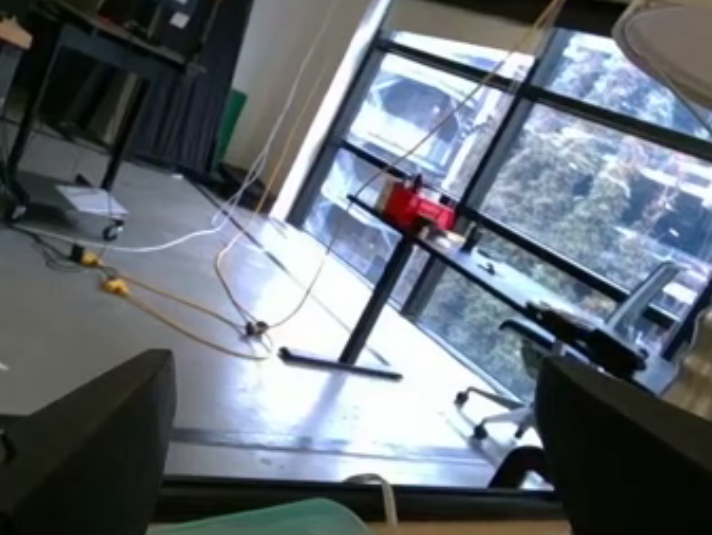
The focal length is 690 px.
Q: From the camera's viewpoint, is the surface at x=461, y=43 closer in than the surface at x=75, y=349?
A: no
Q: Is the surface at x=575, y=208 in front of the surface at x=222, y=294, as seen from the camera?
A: no
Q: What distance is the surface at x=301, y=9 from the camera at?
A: 4.44 m
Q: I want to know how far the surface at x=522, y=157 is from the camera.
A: 4.15 m
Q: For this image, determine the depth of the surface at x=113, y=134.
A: 3.63 m
